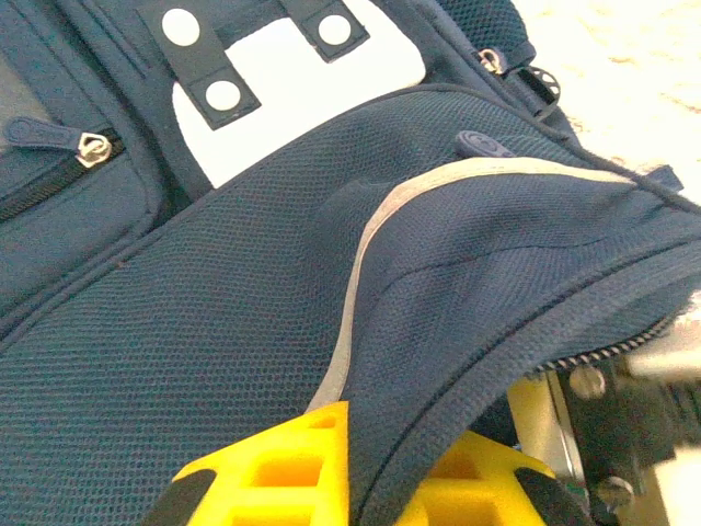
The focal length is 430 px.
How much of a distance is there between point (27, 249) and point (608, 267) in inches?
7.28

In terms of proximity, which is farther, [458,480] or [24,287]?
[24,287]

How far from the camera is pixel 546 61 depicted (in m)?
0.308

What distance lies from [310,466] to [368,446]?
12mm

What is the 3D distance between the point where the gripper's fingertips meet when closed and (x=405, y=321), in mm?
30

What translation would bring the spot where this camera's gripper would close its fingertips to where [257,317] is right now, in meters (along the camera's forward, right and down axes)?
(0.040, -0.030, -0.018)

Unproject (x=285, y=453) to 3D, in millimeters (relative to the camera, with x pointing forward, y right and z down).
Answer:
(71, -10, 32)

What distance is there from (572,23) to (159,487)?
1.272ft

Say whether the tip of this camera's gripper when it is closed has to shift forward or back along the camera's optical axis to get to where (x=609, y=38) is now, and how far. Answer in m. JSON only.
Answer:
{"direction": "forward", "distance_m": 0.236}

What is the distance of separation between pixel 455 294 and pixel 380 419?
0.081ft

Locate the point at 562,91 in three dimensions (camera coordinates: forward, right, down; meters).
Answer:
(0.307, 0.155, -0.124)

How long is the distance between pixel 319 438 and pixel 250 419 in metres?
0.054

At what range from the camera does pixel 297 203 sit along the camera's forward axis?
0.142 meters

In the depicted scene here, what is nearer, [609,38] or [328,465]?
[328,465]

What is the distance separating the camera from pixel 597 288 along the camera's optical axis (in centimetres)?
6.2

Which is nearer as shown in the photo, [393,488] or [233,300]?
[393,488]

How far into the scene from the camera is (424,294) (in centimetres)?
7.8

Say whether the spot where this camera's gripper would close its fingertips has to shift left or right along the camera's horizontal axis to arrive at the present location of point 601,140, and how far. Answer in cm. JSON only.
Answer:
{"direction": "right", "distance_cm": 18.1}

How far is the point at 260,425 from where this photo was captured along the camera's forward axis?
119 millimetres

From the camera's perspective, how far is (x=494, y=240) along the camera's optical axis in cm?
7.8

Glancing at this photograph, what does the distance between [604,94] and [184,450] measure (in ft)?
1.163

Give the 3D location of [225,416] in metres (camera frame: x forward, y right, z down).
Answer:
(0.121, -0.035, 0.044)

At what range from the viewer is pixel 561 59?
0.312 meters

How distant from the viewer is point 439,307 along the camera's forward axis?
7.6cm

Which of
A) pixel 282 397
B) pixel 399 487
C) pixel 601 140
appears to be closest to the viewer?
pixel 399 487

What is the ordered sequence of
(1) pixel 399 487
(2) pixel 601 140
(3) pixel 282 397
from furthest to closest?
(2) pixel 601 140
(3) pixel 282 397
(1) pixel 399 487

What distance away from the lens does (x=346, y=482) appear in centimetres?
6.1
